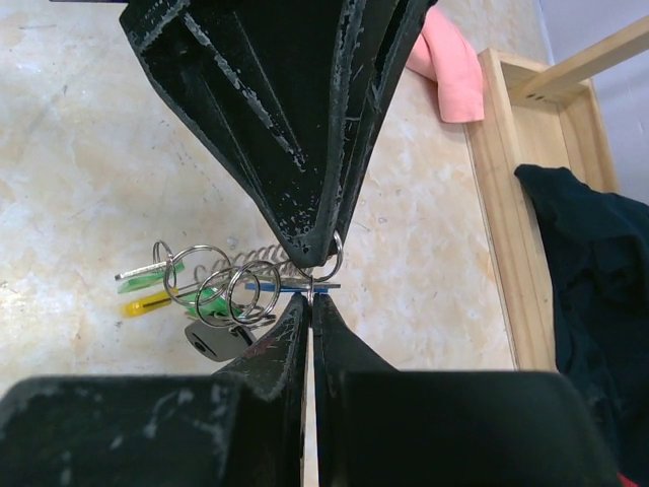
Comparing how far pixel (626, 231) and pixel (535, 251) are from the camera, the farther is pixel (535, 251).
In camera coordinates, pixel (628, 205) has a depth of 35 centimeters.
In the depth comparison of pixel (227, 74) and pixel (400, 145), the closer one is pixel (227, 74).
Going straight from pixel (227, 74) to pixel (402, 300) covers 29 centimeters.
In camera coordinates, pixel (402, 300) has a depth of 36 centimeters.
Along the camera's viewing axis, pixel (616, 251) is 36 centimeters out.
